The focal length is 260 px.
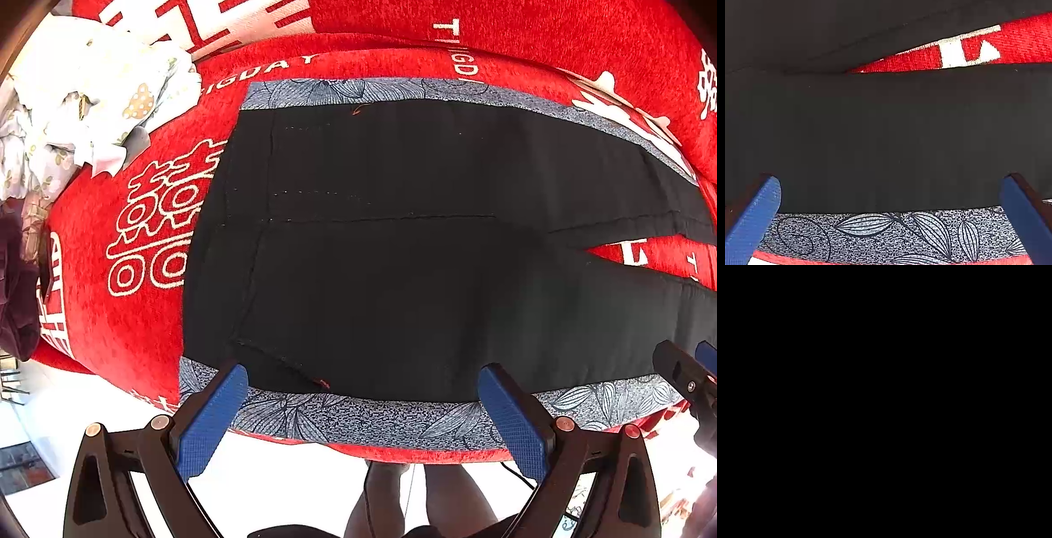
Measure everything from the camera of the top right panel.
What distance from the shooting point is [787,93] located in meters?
0.21

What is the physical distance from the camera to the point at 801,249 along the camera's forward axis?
0.699ft

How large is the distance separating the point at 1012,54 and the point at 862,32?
12.8cm

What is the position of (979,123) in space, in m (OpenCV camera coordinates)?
(0.068, -0.006, 0.188)

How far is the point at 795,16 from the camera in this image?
0.22 meters

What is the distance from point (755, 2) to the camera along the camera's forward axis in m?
0.23

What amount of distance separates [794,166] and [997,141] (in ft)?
0.54

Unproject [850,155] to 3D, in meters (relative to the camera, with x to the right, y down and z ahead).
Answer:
(-0.030, 0.018, 0.203)

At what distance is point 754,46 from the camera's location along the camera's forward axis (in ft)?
0.74

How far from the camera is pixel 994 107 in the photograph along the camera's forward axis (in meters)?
0.19

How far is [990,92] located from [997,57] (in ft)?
0.11

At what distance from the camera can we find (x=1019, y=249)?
185 mm

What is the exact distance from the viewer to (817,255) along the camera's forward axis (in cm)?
21.2

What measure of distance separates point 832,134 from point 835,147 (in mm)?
10

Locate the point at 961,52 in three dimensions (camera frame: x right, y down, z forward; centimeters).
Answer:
(6.0, -6.4, 20.0)

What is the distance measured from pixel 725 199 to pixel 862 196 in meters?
0.14

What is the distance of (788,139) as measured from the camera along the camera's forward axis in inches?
8.26

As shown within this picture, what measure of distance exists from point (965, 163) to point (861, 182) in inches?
3.19
